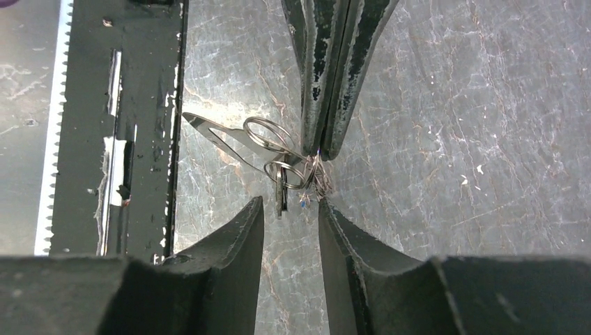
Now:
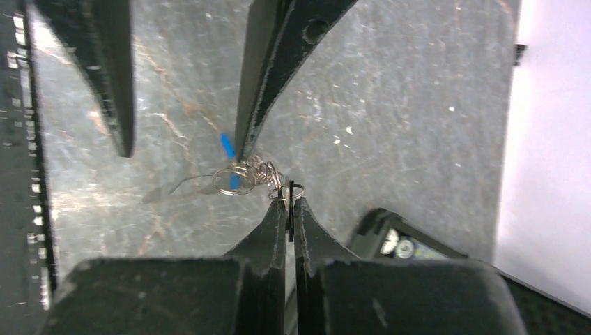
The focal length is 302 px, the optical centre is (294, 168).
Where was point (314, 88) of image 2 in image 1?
[435, 121]
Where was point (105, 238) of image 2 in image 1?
hidden
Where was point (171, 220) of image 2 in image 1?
[278, 256]
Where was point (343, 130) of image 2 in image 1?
[472, 169]
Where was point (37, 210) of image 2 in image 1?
[164, 232]
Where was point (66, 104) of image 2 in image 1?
[198, 136]
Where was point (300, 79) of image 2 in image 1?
[419, 113]
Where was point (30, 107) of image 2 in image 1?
[171, 138]
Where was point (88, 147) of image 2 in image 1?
[211, 175]
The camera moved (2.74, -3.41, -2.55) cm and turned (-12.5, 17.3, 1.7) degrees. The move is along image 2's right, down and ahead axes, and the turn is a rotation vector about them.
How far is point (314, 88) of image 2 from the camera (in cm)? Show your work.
Match in image 1: (435, 121)
Lens distortion: small
Corrected for the turn = (435, 121) rotated by (12.5, -17.3, -1.7) degrees = (337, 54)
Shift in y = 54 - 88 = -34 px
Pixels from centre = 54 - 168 = -114 px
Depth = (focal length * move down - pixels from centre * move ahead) / shift = (302 * (-3.41) - (-114) * (-2.55)) / (-34) = (-1029.82 - 290.7) / (-34) = -1320.52 / (-34) = 38.8 cm
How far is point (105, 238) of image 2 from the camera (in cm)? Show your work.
Match in image 1: hidden, so can't triangulate
Depth by eye ≈ 32.3 cm
